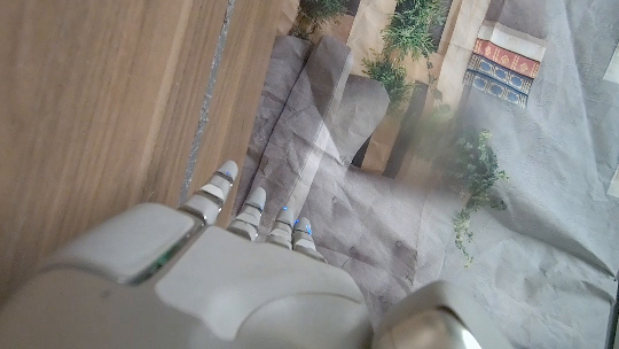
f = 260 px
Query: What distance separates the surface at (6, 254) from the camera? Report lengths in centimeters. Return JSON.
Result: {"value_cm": 10.1}
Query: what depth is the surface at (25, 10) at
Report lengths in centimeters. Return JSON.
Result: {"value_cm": 9.1}
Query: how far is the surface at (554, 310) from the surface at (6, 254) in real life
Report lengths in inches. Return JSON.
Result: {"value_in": 32.1}
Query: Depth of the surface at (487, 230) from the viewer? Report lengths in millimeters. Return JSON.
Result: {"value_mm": 574}
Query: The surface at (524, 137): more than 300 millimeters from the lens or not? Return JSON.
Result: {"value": true}
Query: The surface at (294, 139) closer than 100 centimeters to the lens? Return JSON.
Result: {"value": true}
